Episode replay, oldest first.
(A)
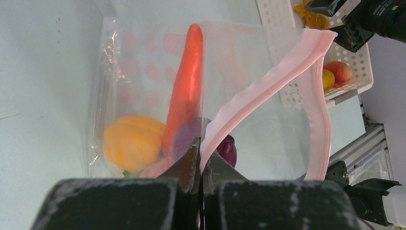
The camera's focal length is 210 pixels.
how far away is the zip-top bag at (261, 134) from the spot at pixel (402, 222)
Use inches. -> 11in
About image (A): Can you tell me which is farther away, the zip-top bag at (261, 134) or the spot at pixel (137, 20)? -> The zip-top bag at (261, 134)
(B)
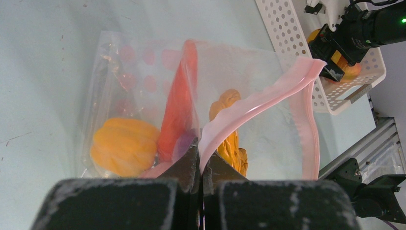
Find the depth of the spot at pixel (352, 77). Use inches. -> 18in
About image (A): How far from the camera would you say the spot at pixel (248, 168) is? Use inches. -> 17in
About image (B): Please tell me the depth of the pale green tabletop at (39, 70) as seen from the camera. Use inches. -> 11in
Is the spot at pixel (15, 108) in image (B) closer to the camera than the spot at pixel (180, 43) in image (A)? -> Yes
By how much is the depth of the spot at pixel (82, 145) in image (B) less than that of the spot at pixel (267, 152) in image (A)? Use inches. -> 6in
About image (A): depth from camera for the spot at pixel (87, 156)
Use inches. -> 12in
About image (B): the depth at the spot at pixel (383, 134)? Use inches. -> 23in
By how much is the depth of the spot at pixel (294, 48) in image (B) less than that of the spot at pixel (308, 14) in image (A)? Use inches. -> 3in
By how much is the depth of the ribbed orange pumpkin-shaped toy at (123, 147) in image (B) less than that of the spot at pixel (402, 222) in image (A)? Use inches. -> 2in
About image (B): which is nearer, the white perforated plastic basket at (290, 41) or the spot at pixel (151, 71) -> The spot at pixel (151, 71)
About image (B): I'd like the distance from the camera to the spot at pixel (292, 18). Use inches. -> 15in
